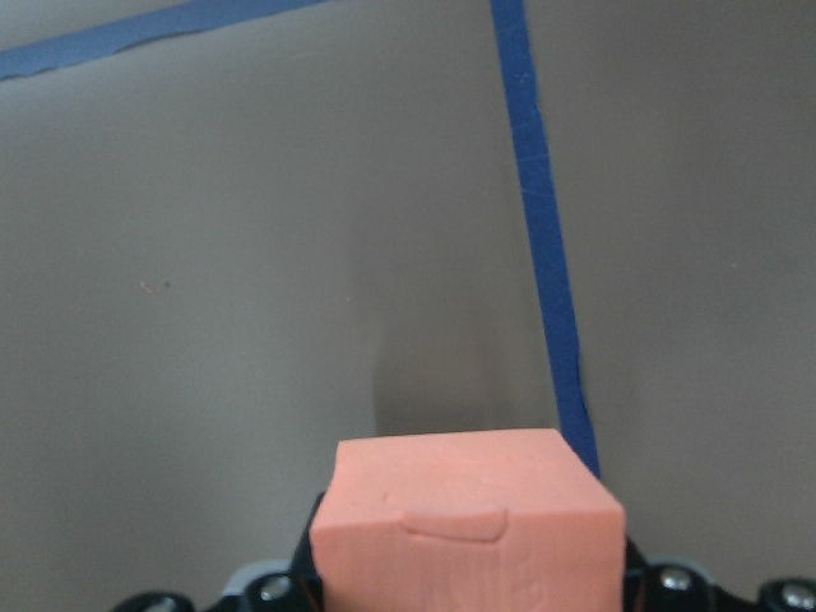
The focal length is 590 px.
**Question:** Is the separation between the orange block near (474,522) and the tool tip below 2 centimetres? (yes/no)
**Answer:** No

